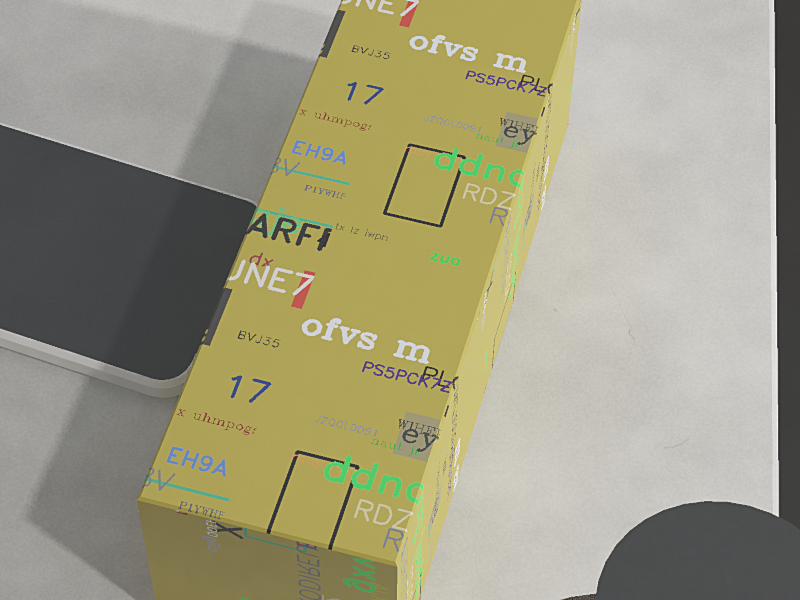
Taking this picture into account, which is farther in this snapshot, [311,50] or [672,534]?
[311,50]

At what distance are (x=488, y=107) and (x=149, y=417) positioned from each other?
5.29 inches

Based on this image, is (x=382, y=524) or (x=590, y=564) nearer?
(x=382, y=524)

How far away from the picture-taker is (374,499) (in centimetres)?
54.2

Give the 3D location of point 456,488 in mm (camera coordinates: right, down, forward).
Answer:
(16, 54, 618)

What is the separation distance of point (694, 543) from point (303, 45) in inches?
18.86

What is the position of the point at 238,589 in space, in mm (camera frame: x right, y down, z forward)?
(-43, 76, 567)

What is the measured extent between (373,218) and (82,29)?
0.17 meters

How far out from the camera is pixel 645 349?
647mm

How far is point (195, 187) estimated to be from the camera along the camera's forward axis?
67.1cm

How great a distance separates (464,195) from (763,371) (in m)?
0.11

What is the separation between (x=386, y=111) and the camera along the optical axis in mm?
615

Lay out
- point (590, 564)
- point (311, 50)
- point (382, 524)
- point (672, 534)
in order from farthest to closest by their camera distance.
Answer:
point (311, 50), point (590, 564), point (382, 524), point (672, 534)

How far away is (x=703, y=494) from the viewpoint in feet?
2.03

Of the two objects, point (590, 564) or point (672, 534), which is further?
point (590, 564)

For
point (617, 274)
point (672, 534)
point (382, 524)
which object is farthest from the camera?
point (617, 274)

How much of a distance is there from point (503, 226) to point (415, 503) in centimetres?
9.1

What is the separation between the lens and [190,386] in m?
0.56

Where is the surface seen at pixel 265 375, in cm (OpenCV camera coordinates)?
(-3.5, 2.0, 56.3)

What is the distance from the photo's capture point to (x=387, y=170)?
1.978 feet

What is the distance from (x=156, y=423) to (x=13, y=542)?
55 mm

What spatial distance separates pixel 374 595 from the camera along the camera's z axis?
0.55 m

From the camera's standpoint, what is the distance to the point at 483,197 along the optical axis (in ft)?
1.96
